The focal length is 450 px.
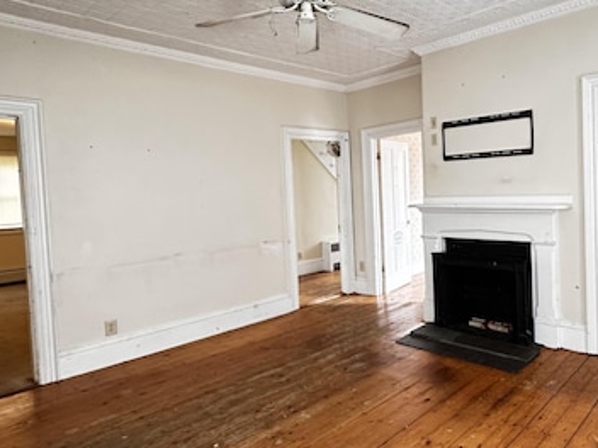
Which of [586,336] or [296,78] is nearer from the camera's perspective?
[586,336]

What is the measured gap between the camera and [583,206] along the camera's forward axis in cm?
311

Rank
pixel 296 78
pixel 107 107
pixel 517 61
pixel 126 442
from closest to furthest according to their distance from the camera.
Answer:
1. pixel 126 442
2. pixel 517 61
3. pixel 107 107
4. pixel 296 78

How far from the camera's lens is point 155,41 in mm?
4192

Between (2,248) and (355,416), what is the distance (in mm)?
7777

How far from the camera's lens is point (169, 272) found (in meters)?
4.48

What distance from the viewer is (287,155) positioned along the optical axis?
16.9 ft

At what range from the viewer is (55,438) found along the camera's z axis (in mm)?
3003

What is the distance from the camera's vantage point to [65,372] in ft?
13.1

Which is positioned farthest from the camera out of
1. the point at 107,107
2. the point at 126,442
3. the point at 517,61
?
the point at 107,107

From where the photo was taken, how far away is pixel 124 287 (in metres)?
4.26

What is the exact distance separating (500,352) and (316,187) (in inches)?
195

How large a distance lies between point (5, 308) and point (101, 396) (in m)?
4.06

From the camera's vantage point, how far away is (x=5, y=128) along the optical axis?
8.03 meters

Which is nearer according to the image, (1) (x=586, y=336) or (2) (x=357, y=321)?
(1) (x=586, y=336)

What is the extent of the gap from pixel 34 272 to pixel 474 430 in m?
3.36

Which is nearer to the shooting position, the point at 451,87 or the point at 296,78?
the point at 451,87

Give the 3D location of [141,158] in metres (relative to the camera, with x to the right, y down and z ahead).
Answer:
(-1.32, -0.59, 4.31)

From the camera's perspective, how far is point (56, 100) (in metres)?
3.92

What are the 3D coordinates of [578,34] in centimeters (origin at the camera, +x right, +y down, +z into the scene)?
(216, -146, 302)

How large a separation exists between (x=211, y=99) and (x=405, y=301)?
3.12 metres

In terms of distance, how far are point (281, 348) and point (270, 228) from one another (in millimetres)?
1451

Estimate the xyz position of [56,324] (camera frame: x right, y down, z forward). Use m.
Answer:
(-1.79, 0.77, 3.96)
